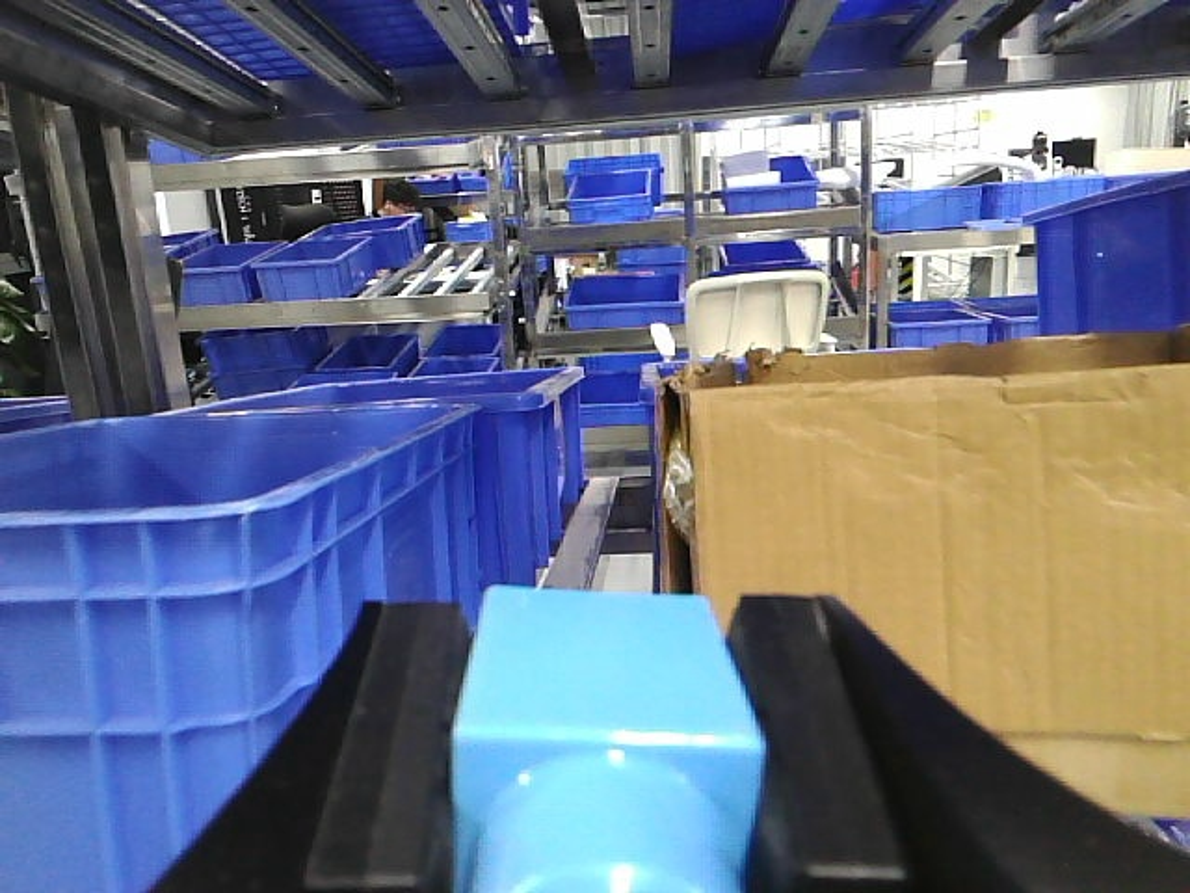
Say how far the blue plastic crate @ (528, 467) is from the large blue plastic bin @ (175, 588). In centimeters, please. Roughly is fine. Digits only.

44

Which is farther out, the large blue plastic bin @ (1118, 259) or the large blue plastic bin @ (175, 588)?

large blue plastic bin @ (1118, 259)

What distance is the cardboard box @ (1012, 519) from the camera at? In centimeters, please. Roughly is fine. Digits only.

39

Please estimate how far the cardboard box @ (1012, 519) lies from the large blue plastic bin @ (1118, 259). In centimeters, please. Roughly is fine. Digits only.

63

